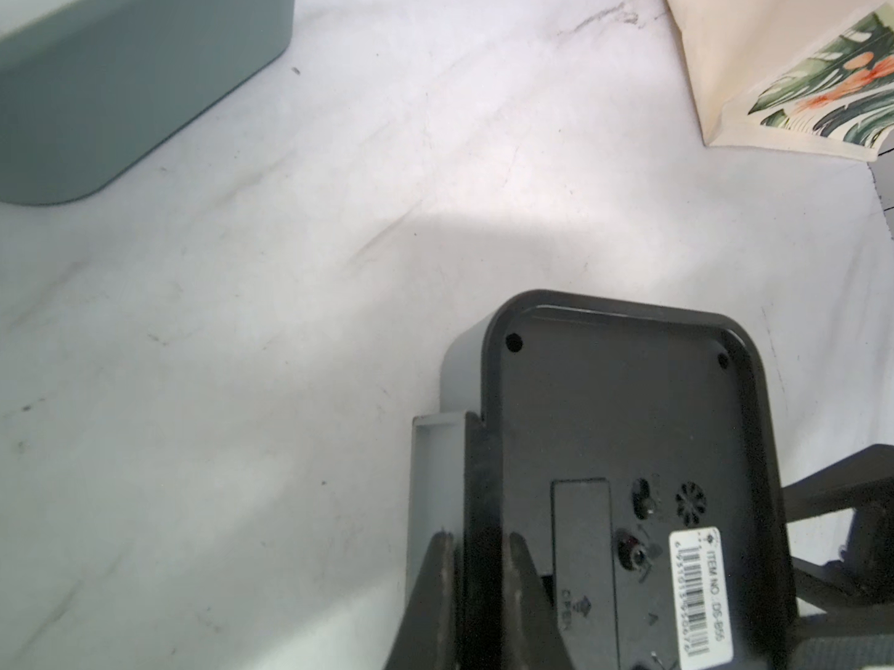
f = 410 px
In the wrist camera image, does the teal clock seen at (x=52, y=75) need to be moved right or left to be at the canvas bag seen at (x=819, y=44)?
right
Which vertical direction in the frame moves the gripper toward the canvas bag seen at (x=819, y=44)?
up
Is the teal clock seen at (x=52, y=75) farther from the camera than the canvas bag seen at (x=819, y=44)? Answer farther if so, closer if not.
closer
